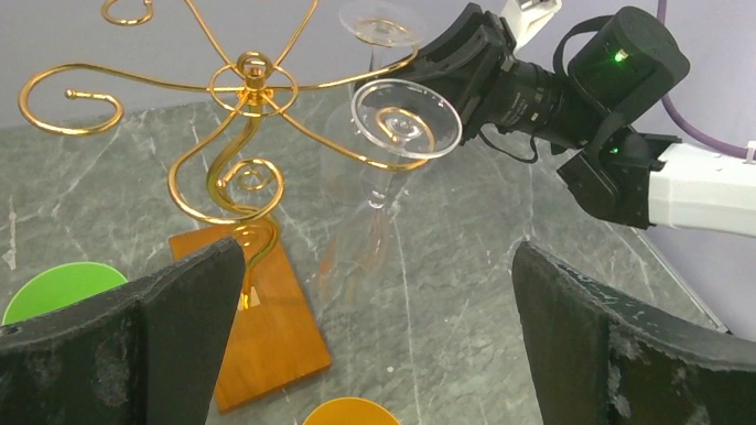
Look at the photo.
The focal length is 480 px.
* **end effector to the green cup axial:** 8.9 cm
* **hand lateral shift for the green cup:** 25.4 cm left
